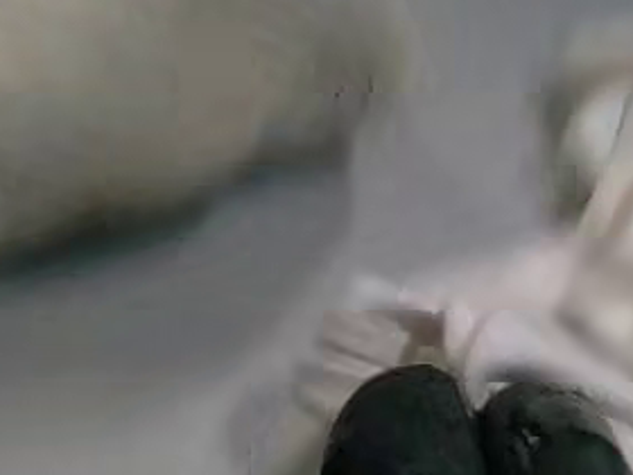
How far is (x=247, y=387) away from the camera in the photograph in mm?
170

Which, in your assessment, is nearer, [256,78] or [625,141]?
[256,78]

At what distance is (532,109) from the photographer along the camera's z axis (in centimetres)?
32.0

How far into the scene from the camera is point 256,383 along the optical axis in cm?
17.2

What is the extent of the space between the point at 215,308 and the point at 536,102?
0.586 ft

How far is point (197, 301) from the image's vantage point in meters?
0.191

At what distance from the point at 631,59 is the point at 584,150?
43 millimetres

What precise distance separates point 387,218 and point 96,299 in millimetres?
81

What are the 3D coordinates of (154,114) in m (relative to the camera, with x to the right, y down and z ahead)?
(-0.027, -0.020, 0.162)

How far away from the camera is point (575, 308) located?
178 millimetres

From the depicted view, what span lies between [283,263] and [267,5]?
0.204 ft

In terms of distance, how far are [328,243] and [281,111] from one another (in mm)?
45

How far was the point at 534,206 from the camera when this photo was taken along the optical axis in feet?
0.838

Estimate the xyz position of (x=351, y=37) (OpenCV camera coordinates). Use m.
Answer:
(0.007, -0.039, 0.187)

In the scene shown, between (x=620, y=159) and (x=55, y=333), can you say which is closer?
(x=55, y=333)

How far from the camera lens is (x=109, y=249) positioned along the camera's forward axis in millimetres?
201

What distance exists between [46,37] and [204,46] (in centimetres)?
2.6

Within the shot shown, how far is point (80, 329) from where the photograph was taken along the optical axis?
178 millimetres

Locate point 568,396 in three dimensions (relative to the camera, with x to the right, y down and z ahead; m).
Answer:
(0.025, 0.016, 0.087)

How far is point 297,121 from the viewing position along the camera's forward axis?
0.636 ft

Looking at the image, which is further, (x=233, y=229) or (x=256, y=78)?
(x=233, y=229)
